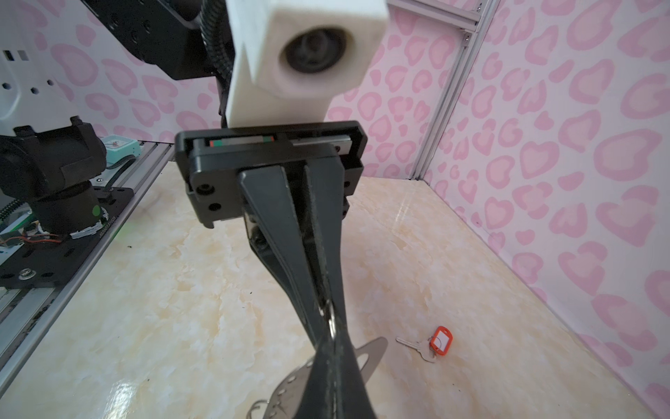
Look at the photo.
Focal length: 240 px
What is the fingertip distance to the key at (x=417, y=347)? -> 10.7in.
